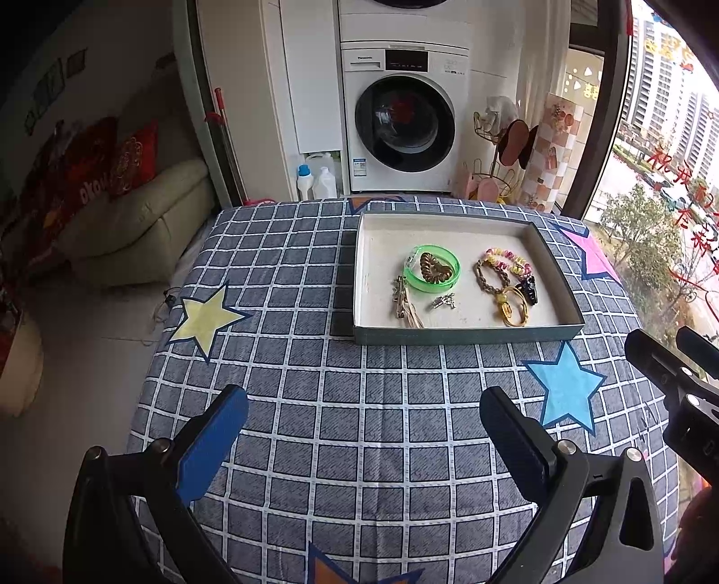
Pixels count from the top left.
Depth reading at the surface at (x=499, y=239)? 40.7 cm
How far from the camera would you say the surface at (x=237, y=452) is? 23.1 cm
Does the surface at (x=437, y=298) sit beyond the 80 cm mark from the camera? No
